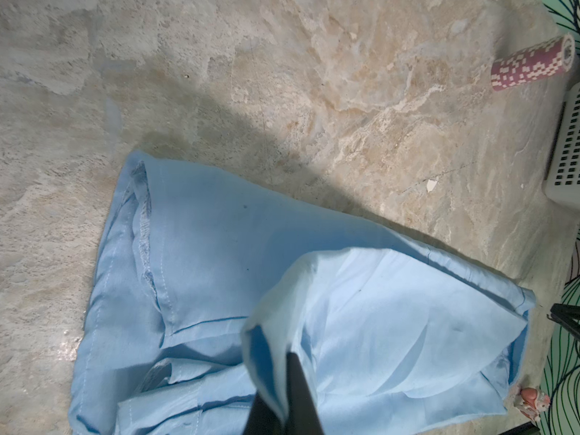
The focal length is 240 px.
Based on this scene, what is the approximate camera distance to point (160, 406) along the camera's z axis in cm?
16.7

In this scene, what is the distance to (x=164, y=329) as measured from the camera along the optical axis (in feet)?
0.567

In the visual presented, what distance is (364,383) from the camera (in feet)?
0.820

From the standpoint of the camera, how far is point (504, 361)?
0.446 m

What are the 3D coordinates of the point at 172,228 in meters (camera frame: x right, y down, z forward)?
(-0.081, 0.007, 0.162)

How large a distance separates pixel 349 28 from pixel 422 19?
0.352ft

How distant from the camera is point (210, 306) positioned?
7.51 inches

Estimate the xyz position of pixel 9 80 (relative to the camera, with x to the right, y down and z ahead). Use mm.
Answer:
(-160, -73, 133)

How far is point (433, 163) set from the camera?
0.318 m

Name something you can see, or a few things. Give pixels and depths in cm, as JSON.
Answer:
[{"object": "light-blue long sleeve shirt", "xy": [369, 320], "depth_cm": 25.4}]

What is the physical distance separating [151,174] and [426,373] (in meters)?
0.355

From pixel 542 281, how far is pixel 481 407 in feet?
0.960

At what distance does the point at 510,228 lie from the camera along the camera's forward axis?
43.4 centimetres

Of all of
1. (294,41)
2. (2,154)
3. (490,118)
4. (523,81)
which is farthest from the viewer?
(490,118)

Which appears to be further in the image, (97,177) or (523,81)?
(523,81)

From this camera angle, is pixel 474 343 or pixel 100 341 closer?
pixel 100 341

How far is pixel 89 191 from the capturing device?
0.508ft

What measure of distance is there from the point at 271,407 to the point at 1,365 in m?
0.196
